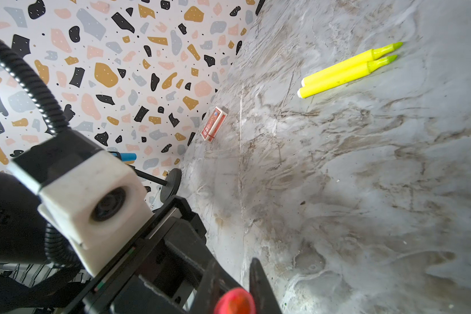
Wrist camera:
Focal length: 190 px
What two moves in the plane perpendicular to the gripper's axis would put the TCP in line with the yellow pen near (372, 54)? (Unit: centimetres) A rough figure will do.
Right 17 cm, up 9 cm
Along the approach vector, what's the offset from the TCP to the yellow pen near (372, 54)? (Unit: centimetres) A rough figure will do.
19 cm
